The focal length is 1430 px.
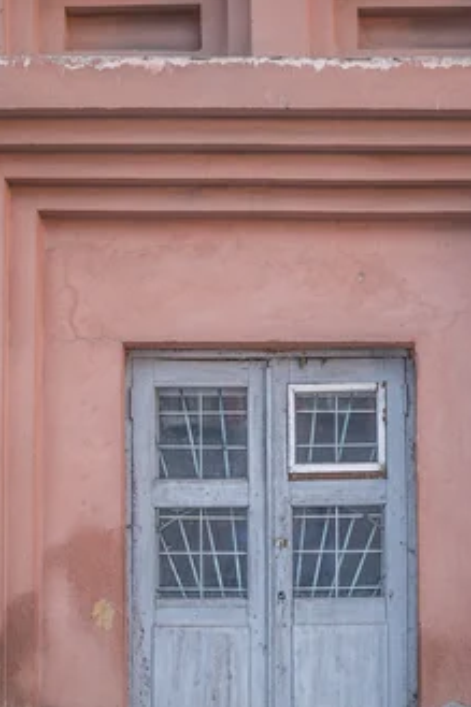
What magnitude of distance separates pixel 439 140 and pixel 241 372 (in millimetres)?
1295

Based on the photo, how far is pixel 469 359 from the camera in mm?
6079

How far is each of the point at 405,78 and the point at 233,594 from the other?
2.29 m

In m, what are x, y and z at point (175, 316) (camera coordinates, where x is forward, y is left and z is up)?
(6.11, 0.26, 0.16)

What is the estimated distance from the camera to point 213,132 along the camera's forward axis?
5.95 metres

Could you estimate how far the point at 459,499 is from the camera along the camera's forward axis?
6.03 m

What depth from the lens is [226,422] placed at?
6202mm

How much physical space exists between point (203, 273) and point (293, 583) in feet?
4.54

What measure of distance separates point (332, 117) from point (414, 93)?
35cm

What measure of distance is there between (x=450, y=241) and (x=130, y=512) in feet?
5.92

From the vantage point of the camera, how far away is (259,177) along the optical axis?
19.7 ft

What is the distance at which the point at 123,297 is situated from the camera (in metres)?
6.14

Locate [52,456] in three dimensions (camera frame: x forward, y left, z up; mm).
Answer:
(6108, 778, -440)

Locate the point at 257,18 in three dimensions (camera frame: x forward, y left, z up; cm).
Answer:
(596, -9, 139)

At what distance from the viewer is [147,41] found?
20.3 feet

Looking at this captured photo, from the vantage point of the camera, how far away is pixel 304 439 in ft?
20.3

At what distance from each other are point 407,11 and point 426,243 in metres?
0.99

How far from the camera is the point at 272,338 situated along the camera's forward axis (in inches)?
239
